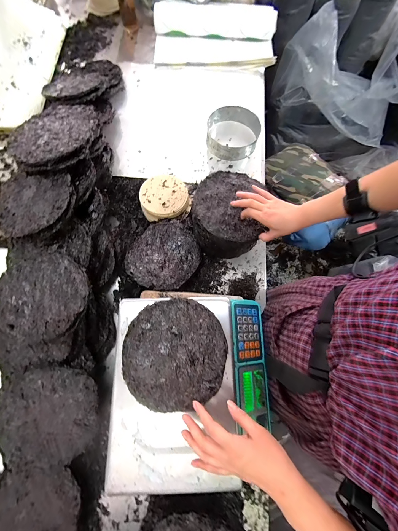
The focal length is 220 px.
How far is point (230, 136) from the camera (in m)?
0.721
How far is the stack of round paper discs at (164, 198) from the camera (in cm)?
67.8
